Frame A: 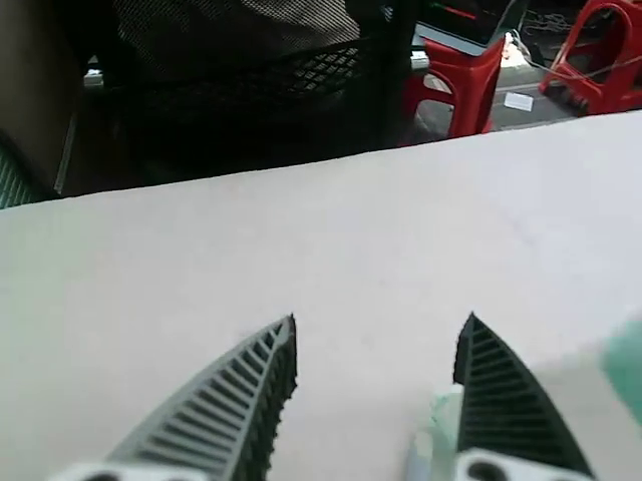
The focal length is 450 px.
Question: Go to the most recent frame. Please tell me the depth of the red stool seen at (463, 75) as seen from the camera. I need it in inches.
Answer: 46.1 inches

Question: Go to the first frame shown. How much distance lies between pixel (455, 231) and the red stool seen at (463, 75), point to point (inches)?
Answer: 36.9 inches

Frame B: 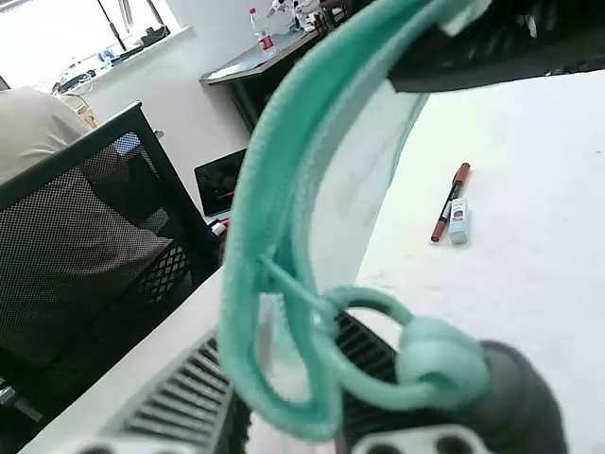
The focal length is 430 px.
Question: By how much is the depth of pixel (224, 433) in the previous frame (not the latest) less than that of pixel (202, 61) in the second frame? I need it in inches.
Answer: 111.7 inches

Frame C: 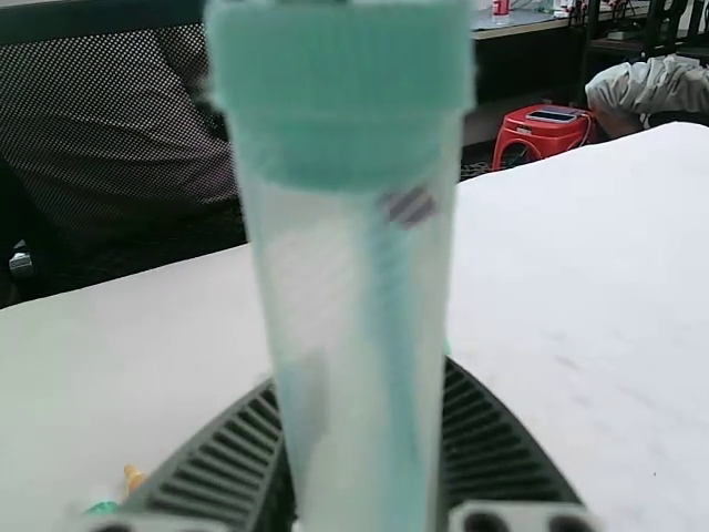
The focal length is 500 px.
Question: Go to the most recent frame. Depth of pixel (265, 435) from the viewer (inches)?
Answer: 5.5 inches

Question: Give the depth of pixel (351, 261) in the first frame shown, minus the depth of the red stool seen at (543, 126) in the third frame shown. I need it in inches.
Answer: -59.5 inches

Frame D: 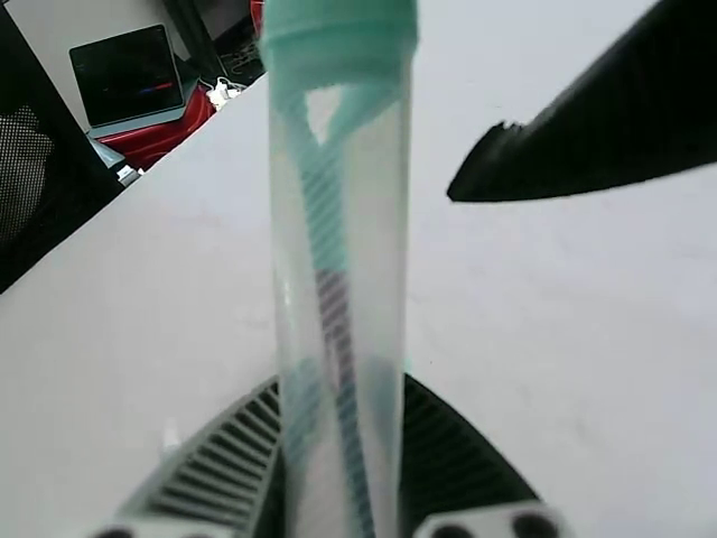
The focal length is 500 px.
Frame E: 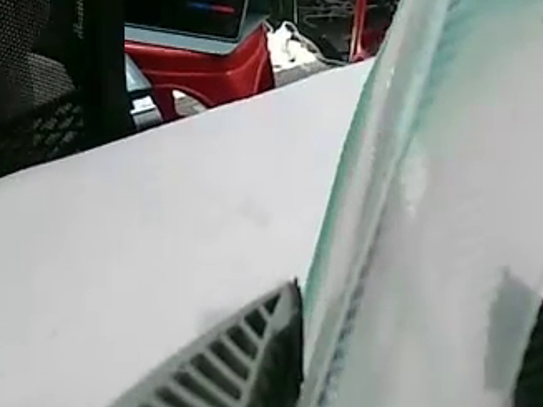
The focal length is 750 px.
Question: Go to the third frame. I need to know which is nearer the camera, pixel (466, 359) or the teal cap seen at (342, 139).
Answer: the teal cap seen at (342, 139)

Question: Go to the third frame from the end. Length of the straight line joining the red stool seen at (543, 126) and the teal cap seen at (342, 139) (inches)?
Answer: 77.1 inches

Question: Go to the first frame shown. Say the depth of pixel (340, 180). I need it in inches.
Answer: 16.3 inches

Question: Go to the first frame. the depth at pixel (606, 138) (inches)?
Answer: 17.8 inches

